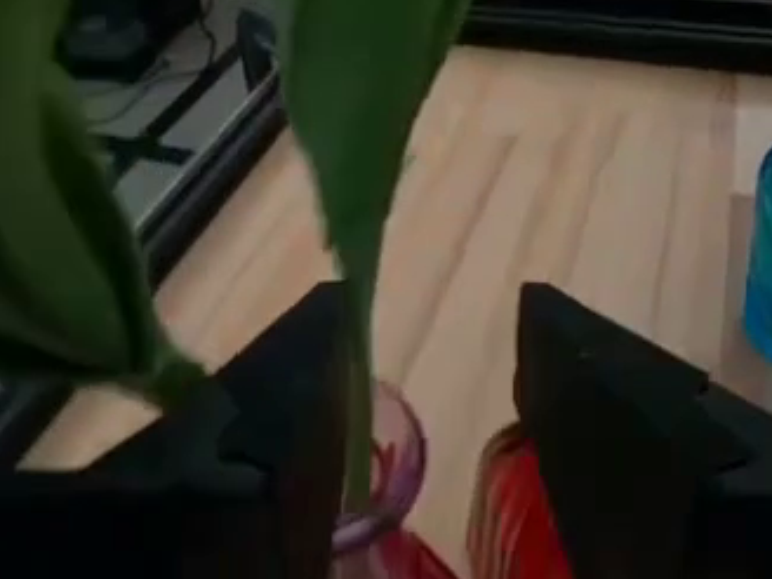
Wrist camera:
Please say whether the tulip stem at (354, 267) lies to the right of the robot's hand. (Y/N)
N
